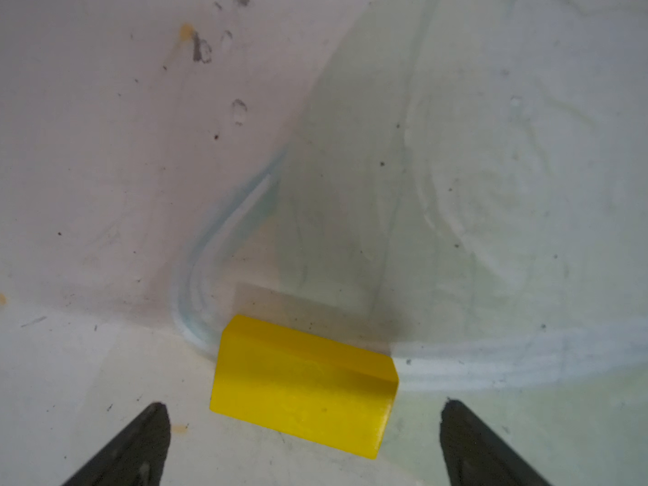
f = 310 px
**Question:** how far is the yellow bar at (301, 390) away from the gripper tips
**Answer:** about 1.1cm

